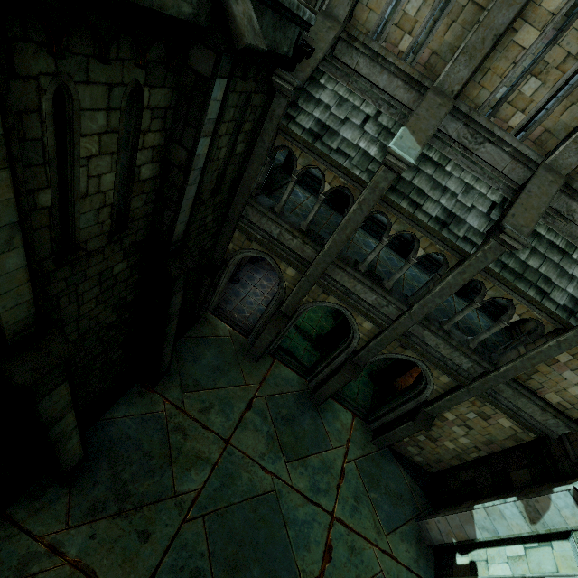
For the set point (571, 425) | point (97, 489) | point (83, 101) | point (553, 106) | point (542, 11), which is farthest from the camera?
point (571, 425)

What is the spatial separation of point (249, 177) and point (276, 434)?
350 inches

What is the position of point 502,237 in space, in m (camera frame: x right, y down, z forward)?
(4.90, -1.19, 6.63)

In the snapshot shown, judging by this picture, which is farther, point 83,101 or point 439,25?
point 439,25

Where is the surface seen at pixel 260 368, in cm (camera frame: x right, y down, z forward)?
(-120, 333, 1216)

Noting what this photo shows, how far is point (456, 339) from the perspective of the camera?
8.91 metres

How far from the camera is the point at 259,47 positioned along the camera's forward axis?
13.4 ft

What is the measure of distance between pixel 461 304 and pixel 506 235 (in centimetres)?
768

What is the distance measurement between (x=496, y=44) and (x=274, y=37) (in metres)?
4.80

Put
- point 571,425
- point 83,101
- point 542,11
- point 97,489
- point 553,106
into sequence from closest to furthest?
point 83,101
point 542,11
point 553,106
point 97,489
point 571,425

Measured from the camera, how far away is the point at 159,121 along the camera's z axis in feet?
14.7

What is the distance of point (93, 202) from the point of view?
4.34 m

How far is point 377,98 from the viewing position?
7.41 m

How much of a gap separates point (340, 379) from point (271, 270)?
27.1ft

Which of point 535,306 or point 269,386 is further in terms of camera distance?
point 269,386

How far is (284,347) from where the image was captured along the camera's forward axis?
13.7 metres

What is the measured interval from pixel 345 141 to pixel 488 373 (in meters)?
8.06

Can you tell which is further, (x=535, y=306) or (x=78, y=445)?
(x=535, y=306)

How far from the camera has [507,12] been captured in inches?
232

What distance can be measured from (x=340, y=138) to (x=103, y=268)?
247 inches

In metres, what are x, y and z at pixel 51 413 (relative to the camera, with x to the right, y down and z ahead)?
(-4.28, 2.23, 5.20)

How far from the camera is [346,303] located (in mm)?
9500

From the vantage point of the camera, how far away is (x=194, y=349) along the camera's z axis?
37.3 ft
